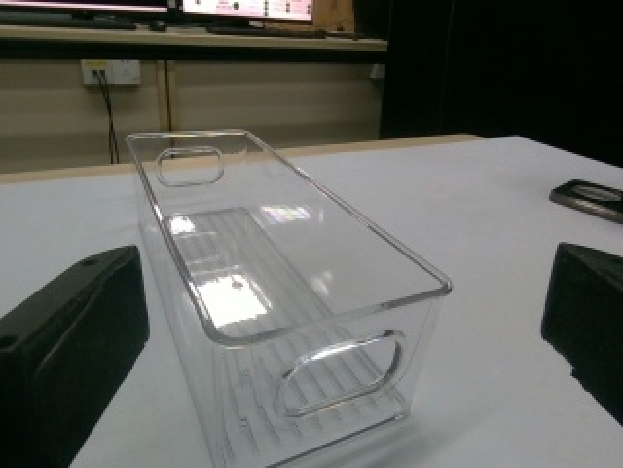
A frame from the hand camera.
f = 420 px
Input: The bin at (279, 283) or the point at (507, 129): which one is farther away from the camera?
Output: point at (507, 129)
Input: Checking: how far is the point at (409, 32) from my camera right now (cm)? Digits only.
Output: 148
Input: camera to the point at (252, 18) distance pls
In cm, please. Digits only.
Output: 182
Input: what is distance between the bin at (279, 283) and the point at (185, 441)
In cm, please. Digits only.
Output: 12
